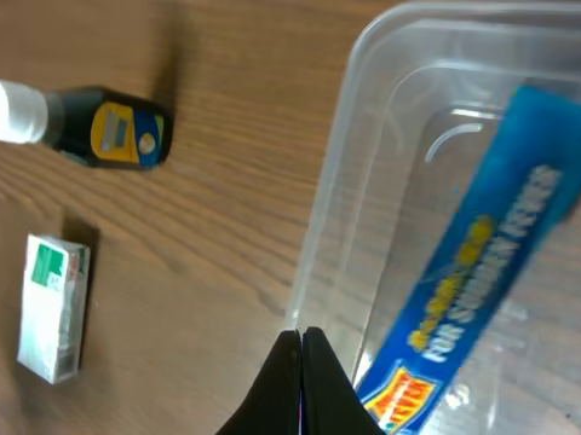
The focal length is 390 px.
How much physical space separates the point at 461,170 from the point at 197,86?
19.0 cm

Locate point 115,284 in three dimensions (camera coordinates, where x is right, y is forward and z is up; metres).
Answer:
(-0.147, 0.333, -0.057)

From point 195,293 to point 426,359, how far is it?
174 mm

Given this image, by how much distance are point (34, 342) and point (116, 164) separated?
0.19 metres

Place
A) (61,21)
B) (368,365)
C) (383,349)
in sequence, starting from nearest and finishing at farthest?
(383,349) < (368,365) < (61,21)

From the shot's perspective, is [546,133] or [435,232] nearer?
[546,133]

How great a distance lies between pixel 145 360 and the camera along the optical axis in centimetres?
32.1

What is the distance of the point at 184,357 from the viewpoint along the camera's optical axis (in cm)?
30.1

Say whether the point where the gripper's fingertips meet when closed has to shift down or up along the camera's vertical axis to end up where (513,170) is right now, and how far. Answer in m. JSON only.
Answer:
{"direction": "up", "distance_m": 0.054}

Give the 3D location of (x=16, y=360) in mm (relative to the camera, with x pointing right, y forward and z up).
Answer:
(-282, 408, -148)

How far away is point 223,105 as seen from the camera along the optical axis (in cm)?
27.5

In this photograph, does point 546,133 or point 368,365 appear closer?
point 546,133

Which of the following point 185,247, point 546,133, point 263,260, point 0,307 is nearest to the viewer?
point 546,133

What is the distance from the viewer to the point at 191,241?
0.29 metres

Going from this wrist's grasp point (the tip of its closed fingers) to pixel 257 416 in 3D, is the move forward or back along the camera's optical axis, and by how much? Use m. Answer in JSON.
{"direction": "back", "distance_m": 0.038}

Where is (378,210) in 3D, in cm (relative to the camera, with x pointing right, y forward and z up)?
(5.1, 22.7, 0.4)

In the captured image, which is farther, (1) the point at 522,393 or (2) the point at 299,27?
(2) the point at 299,27

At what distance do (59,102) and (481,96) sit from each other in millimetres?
228

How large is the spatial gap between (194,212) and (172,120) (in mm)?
72

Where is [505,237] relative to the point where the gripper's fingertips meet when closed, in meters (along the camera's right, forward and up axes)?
(0.091, 0.072, 0.026)

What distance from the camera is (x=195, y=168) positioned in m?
0.29

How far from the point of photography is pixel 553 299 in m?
0.19

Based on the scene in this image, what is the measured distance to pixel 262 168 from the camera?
0.861 ft

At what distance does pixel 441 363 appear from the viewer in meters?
0.18

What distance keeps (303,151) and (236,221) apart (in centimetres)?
6.9

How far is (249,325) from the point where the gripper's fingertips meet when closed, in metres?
0.18

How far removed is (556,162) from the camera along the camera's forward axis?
0.16 metres
